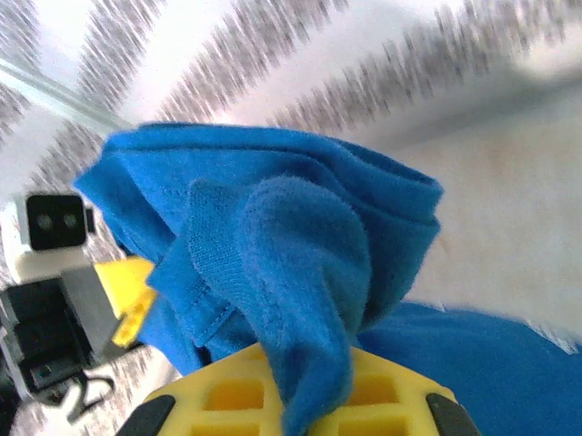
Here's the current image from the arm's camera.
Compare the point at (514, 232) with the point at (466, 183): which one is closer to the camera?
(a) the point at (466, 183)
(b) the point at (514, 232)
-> b
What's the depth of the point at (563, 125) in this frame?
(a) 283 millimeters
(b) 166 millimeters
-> a
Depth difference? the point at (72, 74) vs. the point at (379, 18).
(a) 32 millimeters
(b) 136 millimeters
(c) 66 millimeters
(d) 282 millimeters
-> d
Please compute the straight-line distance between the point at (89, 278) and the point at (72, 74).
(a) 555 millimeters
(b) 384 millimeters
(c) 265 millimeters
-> a
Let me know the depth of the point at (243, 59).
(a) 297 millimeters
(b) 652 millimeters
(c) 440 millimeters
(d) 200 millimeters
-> c
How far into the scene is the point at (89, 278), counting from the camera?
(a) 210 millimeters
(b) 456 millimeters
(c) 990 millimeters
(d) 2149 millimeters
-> a
